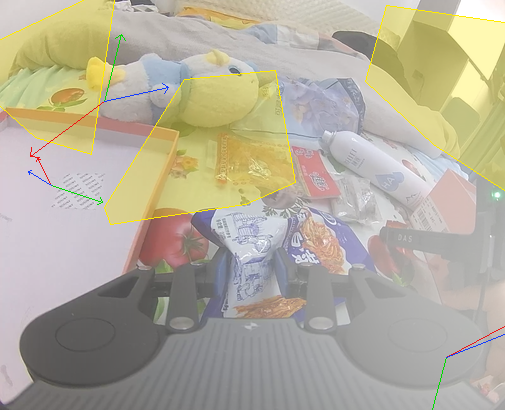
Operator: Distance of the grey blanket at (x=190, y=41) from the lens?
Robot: about 428 millimeters
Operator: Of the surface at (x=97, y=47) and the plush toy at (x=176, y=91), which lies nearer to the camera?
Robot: the plush toy at (x=176, y=91)
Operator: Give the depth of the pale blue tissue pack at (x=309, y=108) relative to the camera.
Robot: about 377 millimeters
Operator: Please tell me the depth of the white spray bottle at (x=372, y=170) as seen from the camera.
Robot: about 352 millimeters
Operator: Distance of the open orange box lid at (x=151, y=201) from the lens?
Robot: about 178 millimeters
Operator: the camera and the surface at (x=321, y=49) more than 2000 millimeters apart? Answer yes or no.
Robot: no
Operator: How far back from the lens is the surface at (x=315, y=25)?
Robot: about 1420 millimeters
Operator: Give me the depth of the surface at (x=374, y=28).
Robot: about 1384 millimeters
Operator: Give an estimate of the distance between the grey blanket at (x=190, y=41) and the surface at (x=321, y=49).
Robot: about 602 millimeters
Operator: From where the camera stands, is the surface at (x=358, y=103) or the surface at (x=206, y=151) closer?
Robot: the surface at (x=206, y=151)
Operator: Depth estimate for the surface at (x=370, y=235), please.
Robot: about 282 millimeters
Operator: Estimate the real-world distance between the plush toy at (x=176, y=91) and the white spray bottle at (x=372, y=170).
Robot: about 315 millimeters
